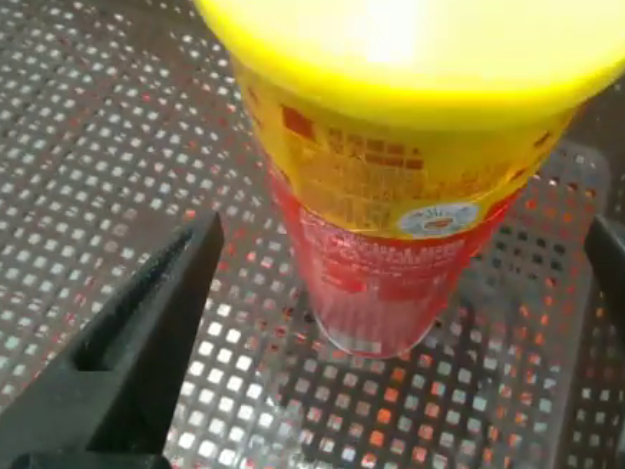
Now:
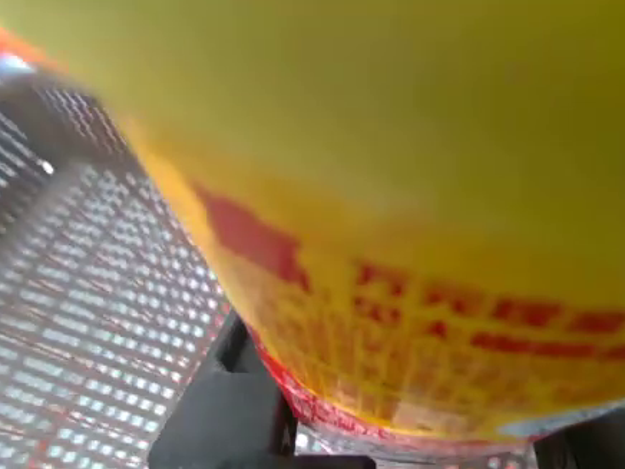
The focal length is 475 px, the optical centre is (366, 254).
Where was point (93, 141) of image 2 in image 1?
out of view
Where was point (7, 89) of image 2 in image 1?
out of view
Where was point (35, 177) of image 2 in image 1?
out of view
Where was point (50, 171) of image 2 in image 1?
out of view
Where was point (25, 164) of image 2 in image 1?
out of view
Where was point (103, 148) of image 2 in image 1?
out of view
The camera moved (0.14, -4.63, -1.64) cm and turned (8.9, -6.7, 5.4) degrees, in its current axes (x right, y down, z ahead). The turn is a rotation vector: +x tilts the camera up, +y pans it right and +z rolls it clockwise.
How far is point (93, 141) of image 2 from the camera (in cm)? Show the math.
In image 1: out of view, so can't triangulate
Depth ~ 36.4 cm
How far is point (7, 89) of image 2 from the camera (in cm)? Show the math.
In image 1: out of view, so can't triangulate
Depth ~ 33.1 cm
